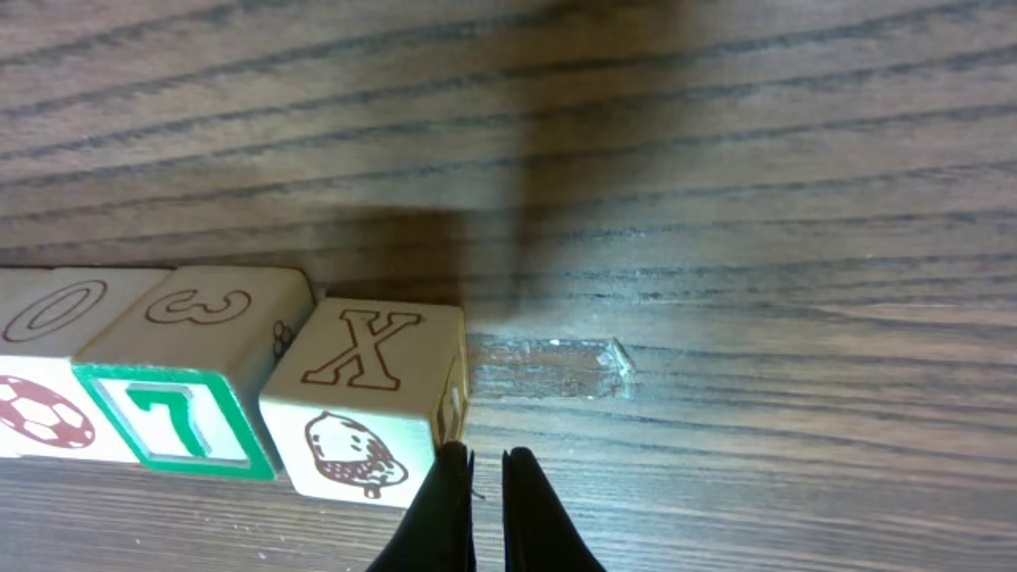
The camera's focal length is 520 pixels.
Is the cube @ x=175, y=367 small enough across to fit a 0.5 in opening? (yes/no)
no
